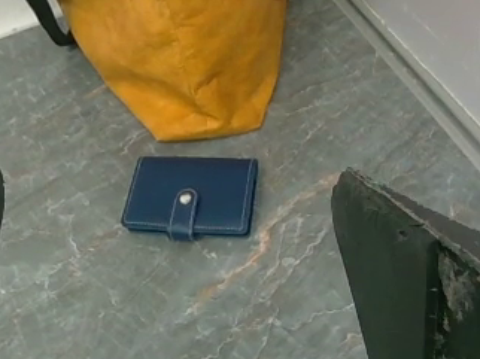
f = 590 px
How long is the card holder at 184,198 please, in cm? Roughly is fine. Number only.
11
What depth would a depth sensor at the camera report for the card holder at 184,198, in cm? Roughly is fine. Number only.
48
